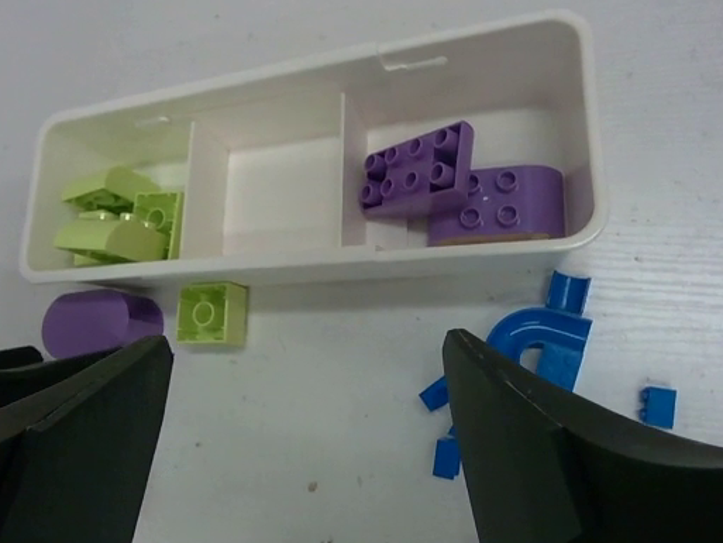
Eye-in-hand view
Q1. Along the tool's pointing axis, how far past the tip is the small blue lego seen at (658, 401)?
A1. 2.2 centimeters

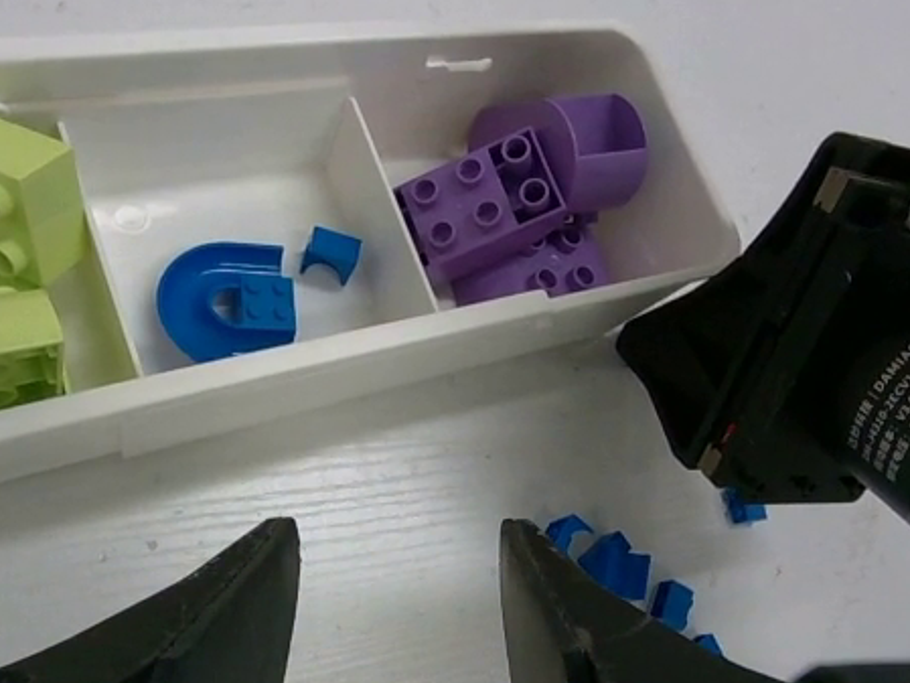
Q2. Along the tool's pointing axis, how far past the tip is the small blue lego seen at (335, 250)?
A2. 12.6 centimeters

